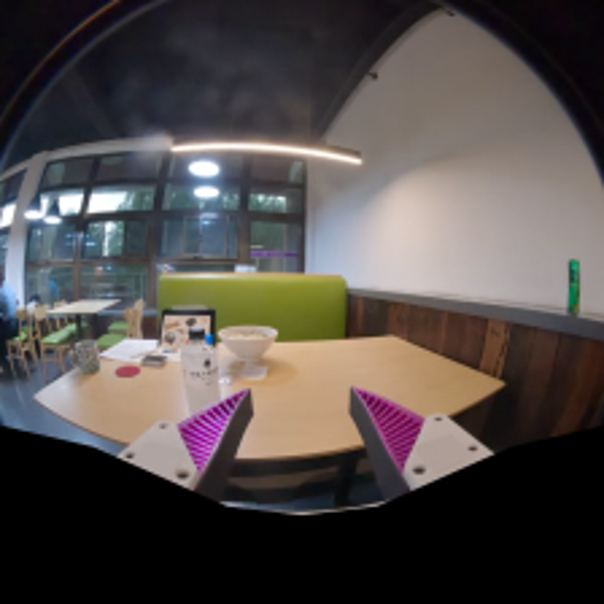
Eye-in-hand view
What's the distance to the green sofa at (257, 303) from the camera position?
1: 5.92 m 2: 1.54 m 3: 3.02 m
2
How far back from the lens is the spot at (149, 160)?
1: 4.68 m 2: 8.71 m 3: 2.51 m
3
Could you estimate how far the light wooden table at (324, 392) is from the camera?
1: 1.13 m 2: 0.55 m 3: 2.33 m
2
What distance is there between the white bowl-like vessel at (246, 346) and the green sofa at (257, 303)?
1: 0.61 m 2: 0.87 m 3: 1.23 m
2
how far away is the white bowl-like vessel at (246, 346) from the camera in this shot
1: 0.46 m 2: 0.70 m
2
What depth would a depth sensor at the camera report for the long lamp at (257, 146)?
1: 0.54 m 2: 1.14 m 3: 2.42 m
2
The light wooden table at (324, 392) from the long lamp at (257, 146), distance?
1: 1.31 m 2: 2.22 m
1
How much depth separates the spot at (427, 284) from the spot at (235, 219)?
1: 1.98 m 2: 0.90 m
1
